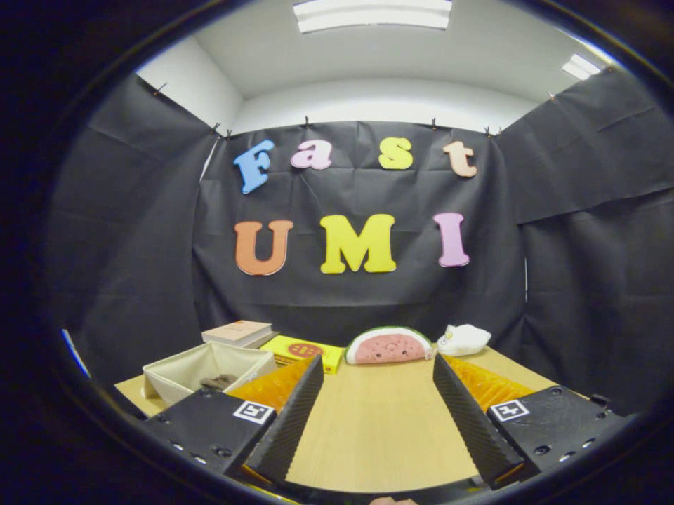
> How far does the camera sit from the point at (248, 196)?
It's about 123.5 cm away.
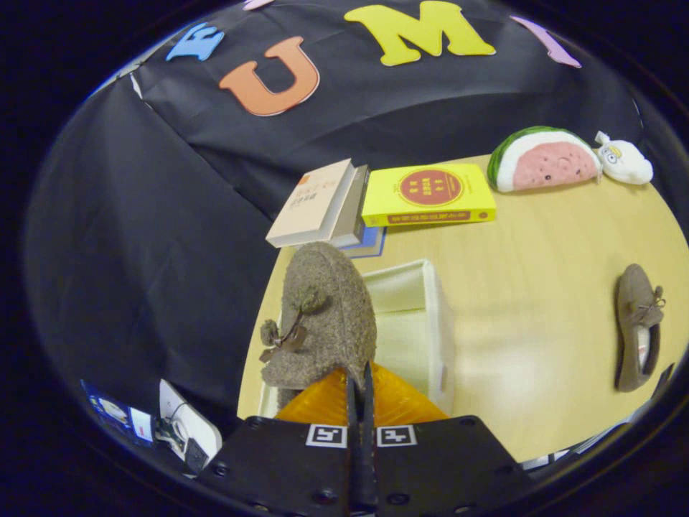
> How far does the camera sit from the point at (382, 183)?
It's about 50.4 cm away.
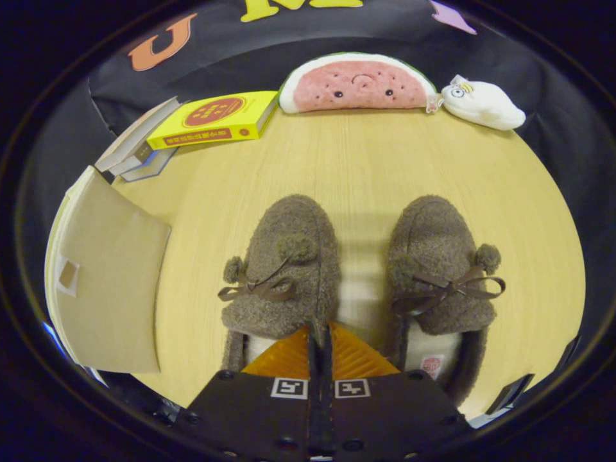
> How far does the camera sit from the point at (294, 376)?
It's about 7.4 cm away.
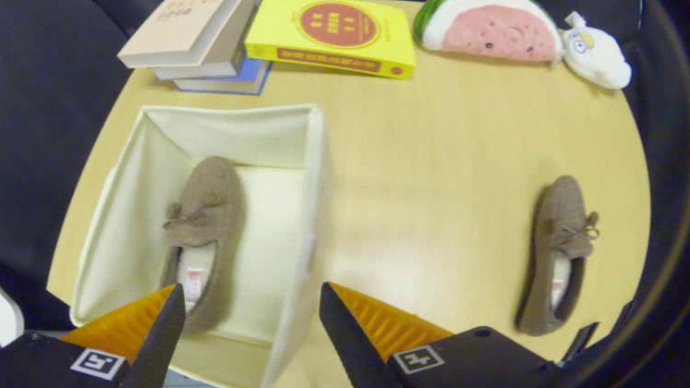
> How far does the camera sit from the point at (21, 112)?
It's about 42.3 cm away.
